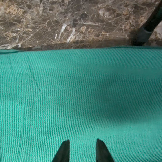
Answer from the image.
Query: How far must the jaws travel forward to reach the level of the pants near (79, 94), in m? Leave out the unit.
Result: 0.070
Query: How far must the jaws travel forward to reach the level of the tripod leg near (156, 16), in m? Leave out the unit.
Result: 0.066
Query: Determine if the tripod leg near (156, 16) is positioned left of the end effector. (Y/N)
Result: N.
